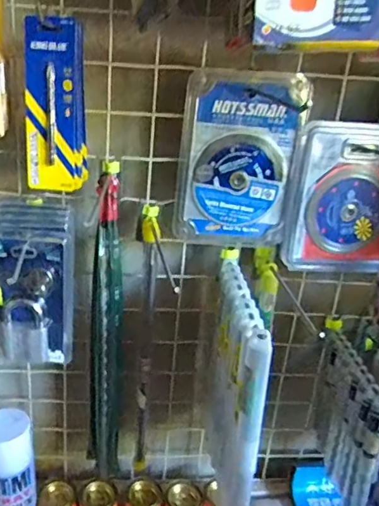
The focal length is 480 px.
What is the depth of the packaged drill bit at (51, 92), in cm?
49.1
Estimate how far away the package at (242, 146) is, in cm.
54.3
